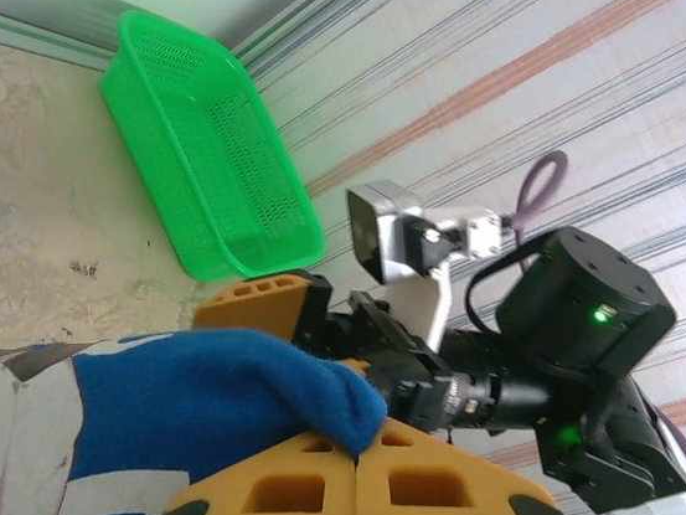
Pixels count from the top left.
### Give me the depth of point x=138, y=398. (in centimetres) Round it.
About 9 cm.

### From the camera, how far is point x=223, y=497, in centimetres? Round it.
About 6 cm.

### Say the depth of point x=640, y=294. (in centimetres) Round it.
About 23 cm.

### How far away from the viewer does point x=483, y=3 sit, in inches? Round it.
About 27 in.

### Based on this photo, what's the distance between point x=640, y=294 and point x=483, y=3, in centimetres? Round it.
About 60 cm.

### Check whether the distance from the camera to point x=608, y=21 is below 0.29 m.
No.

